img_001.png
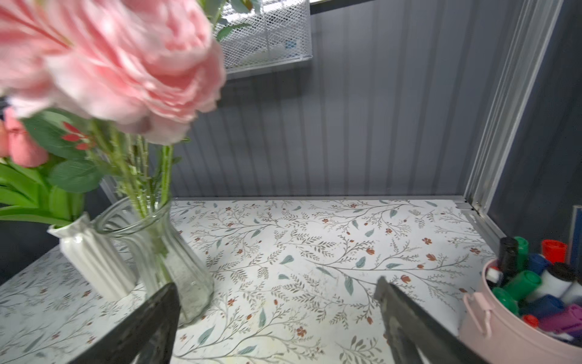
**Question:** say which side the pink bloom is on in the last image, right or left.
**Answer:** Left.

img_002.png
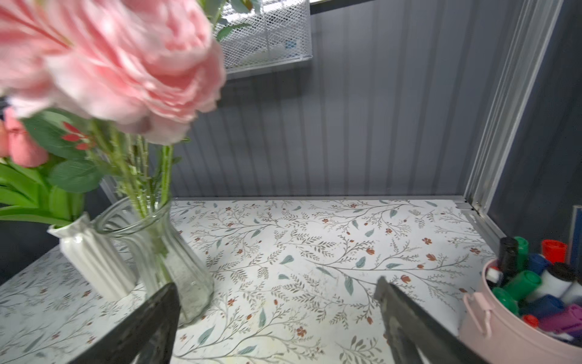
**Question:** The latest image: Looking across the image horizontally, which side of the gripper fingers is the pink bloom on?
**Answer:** Left.

